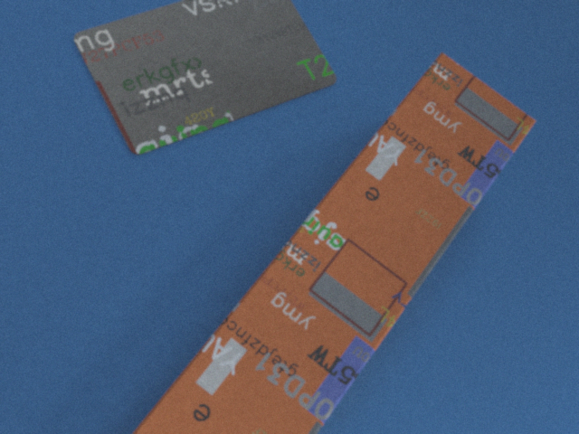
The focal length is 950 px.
<question>Between the card at (201, 66) and the spot at (419, 297), how far is it?</question>
<answer>0.117 m</answer>
<question>depth of the card at (201, 66)</question>
<answer>0.353 m</answer>
<question>What's the camera's distance to the spot at (134, 34)?</question>
<answer>0.352 m</answer>
<question>Determine whether the spot at (385, 107) is located at a distance greater than 0.2 m from the camera.</question>
<answer>yes</answer>
